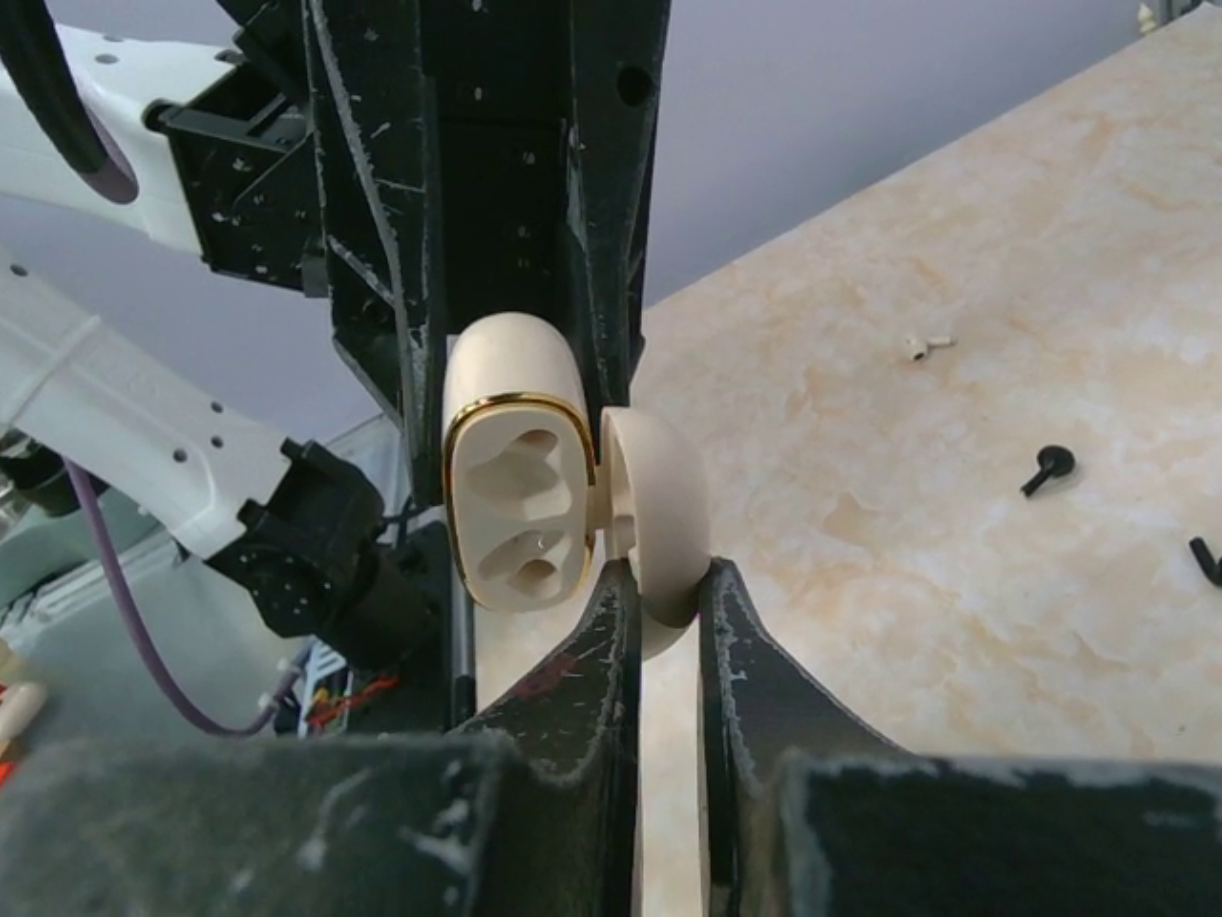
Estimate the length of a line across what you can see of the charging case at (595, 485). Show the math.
Physical span ≈ 4.0 cm
Opposite edges: (443, 444), (708, 517)
Apparent span = sqrt((708 - 443)^2 + (517 - 444)^2) = 275 px
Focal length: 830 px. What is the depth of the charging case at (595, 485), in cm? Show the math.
Depth = focal length * physical span / apparent span = 830 * 4.0 / 275 = 12.1 cm
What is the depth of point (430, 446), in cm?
13.3
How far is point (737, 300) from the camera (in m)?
0.66
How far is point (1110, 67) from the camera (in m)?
0.66
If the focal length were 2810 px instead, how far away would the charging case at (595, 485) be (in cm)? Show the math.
Depth = focal length * physical span / apparent span = 2810 * 4.0 / 275 = 40.9 cm
